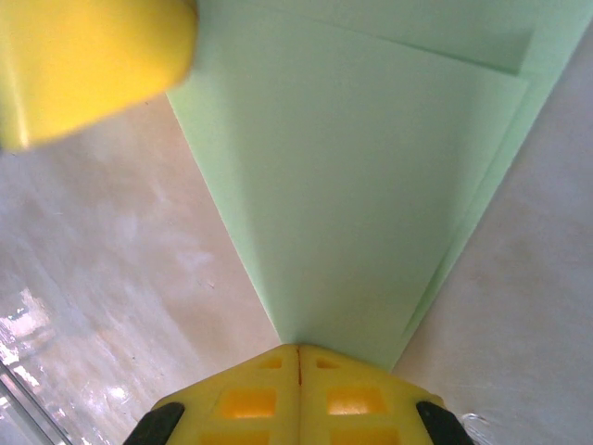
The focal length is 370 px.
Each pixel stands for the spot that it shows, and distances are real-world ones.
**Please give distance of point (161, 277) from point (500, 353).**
~0.094 metres

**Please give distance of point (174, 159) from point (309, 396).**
~0.066 metres

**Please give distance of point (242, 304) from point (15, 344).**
~0.208 metres

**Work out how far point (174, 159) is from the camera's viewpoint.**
0.095 metres or so.

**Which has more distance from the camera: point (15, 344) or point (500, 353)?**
Point (15, 344) lies farther out.

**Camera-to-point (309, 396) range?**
It's roughly 0.066 metres from the lens.

